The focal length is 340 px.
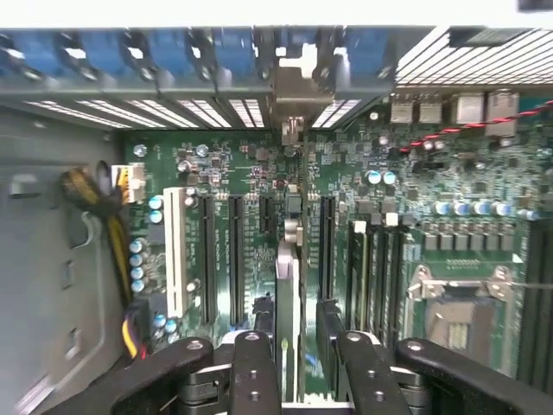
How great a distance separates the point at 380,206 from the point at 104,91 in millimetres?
175

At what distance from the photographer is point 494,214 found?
9.04 inches

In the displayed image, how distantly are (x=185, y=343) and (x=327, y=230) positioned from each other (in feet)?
0.460

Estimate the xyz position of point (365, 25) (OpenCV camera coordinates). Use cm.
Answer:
(2.0, -4.2, 7.7)

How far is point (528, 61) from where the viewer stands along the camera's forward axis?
0.471 ft

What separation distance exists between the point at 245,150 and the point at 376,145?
0.086 m

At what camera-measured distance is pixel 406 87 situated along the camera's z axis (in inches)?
7.47

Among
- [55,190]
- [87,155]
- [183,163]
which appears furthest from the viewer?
[183,163]

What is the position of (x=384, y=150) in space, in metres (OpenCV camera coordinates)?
(0.072, -0.040, 0.225)

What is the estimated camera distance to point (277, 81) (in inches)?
4.58

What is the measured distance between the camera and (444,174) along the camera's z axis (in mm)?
227

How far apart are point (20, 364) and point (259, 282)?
0.444 feet

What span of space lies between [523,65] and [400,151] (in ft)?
0.243

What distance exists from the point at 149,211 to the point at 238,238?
6.4 cm

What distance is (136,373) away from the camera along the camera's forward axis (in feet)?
0.278

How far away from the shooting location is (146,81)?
11.7cm

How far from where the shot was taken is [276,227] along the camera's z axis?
231 millimetres

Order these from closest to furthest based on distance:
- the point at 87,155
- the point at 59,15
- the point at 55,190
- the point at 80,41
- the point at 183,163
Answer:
the point at 59,15 → the point at 80,41 → the point at 55,190 → the point at 87,155 → the point at 183,163

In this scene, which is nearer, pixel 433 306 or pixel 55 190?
pixel 55 190

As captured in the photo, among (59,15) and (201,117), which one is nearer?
(59,15)

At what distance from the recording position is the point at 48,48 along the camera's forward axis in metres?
0.103

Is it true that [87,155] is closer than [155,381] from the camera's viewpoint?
No

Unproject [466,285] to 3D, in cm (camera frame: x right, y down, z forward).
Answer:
(12.9, 5.0, 22.9)
